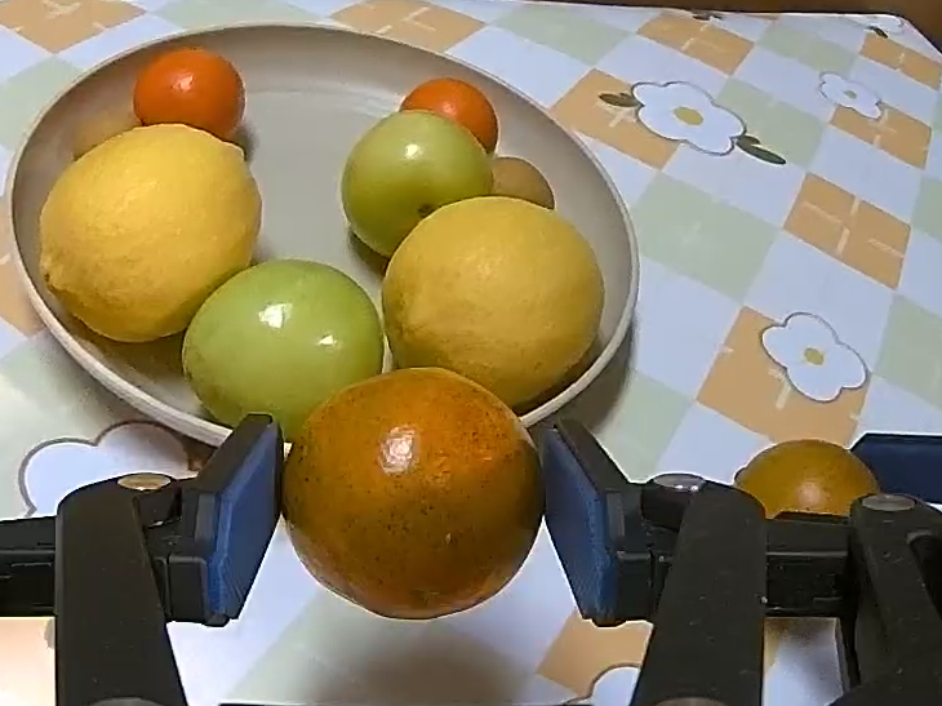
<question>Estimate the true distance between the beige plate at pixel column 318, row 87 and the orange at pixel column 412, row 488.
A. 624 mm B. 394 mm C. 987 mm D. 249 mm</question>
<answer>D. 249 mm</answer>
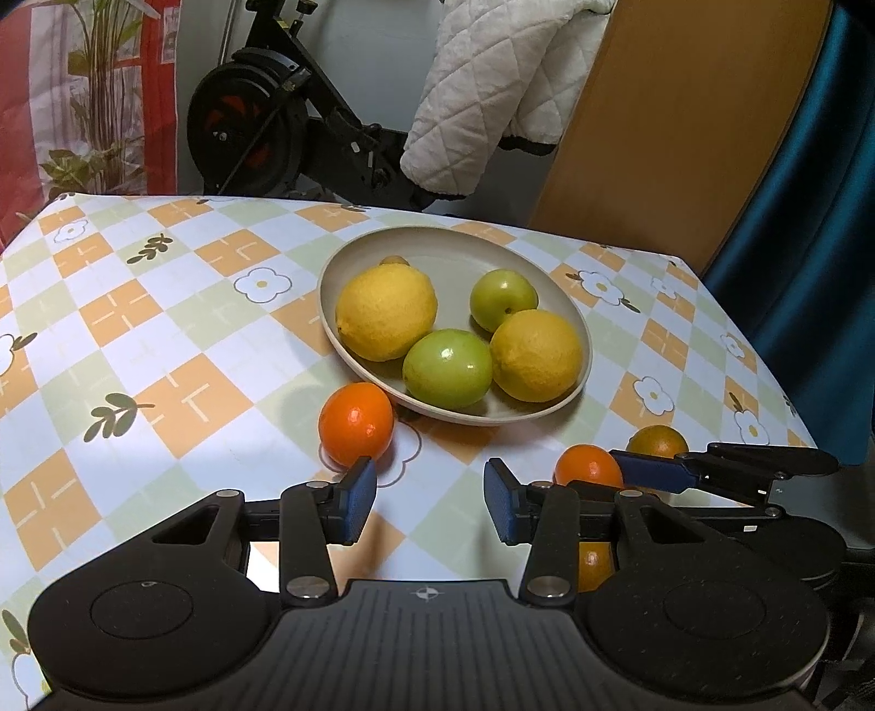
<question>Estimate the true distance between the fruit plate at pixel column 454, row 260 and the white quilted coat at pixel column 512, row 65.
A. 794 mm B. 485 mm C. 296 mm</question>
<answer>B. 485 mm</answer>
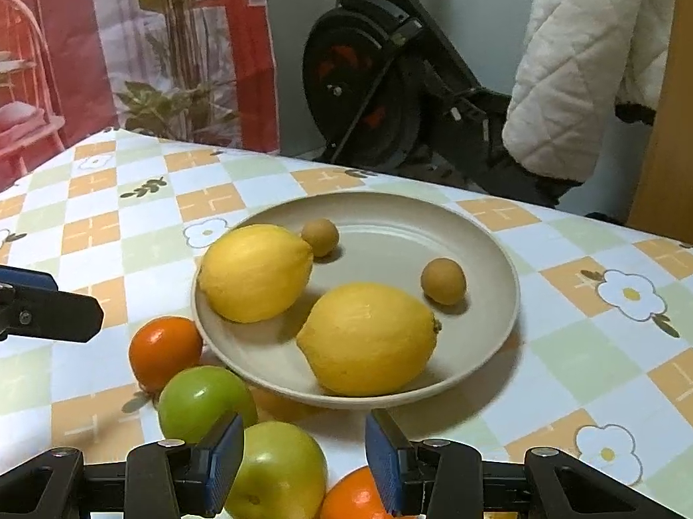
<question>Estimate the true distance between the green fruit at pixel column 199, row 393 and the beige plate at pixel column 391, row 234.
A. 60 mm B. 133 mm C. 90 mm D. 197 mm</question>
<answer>D. 197 mm</answer>
